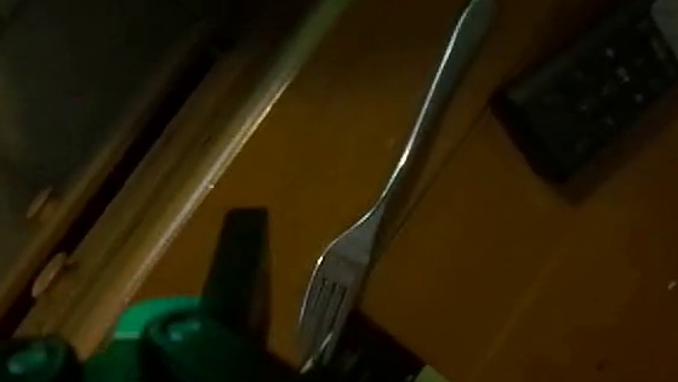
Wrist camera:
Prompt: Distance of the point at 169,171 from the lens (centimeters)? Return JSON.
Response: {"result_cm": 61.1}

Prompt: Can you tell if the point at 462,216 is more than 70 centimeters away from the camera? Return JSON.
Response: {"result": false}

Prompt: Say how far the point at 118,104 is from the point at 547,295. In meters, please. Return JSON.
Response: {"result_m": 0.928}

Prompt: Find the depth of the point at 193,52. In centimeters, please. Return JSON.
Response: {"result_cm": 93.0}

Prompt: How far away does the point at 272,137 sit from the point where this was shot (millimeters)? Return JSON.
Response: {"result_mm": 383}

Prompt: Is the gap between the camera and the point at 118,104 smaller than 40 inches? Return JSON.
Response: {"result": false}

